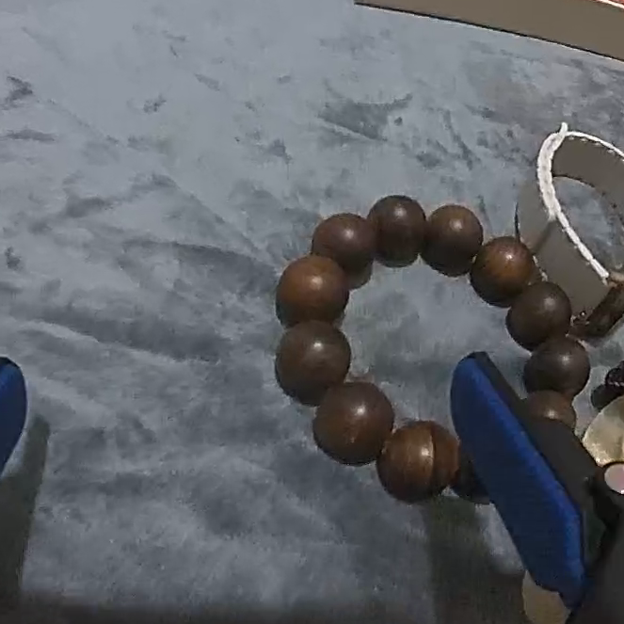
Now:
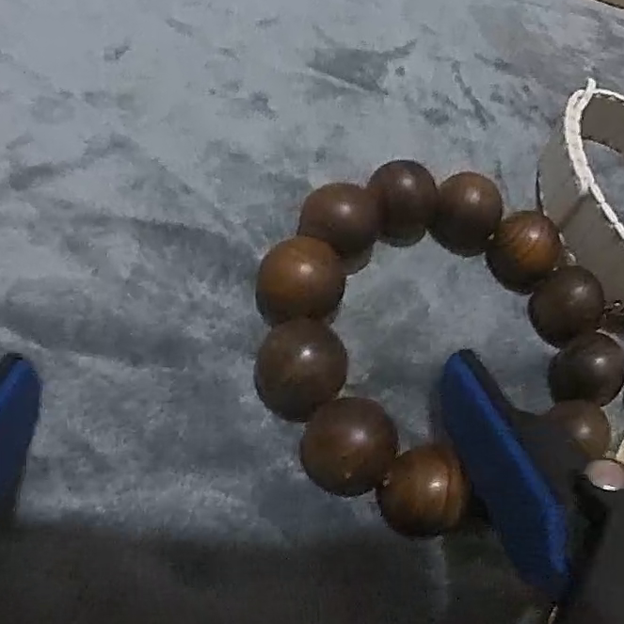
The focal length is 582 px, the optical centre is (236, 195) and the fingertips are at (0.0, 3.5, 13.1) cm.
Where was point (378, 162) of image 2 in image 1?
[377, 197]
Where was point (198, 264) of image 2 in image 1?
[229, 280]
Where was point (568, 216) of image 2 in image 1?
[540, 241]
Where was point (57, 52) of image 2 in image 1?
[102, 102]
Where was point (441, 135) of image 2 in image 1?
[432, 175]
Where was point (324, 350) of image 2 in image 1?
[333, 343]
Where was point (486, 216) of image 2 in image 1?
[467, 242]
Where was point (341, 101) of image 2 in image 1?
[346, 147]
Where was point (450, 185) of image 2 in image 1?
[437, 216]
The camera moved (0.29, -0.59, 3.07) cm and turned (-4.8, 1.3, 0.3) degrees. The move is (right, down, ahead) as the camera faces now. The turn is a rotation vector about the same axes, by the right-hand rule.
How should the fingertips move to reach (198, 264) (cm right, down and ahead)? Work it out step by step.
Match in image 1: (229, 280)
Lens distortion: small
With the camera's turn undone = (229, 280) rotated by (4.8, -1.3, -0.3) degrees = (216, 231)
Disparity in y = 231 - 264 = -33 px
Pixels from centre = 231 - 195 = 36 px
Depth = (focal length * move down - pixels from centre * move ahead) / disparity = (582 * (-0.59) - 36 * 3.07) / (-33) = (-343.38 - 110.52) / (-33) = -453.9 / (-33) = 13.8 cm
Right of the camera = (x - centre x) * depth / focal length = (198 - 236) * 13.8 / 582 = -0.9 cm
Down from the camera = (y - centre y) * depth / focal length = (264 - 195) * 13.8 / 582 = 1.6 cm
Offset = (right, down, depth) - fingertips = (-0.9, 1.6, 13.8) - (0.0, 3.5, 13.1) = (-0.9, -1.9, 0.7) cm
Is that point where the fingertips would close? maybe
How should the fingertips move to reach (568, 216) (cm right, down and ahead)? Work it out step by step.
Match in image 1: (540, 241)
Lens distortion: too large to triangulate
Estimated depth ≈ 13.8 cm
Right of the camera ≈ 8.9 cm
Down from the camera ≈ 0.6 cm
Offset = (right, down, depth) - fingertips = (8.9, 0.6, 13.8) - (0.0, 3.5, 13.1) = (8.9, -2.9, 0.7) cm
Is that point where the fingertips would close? no
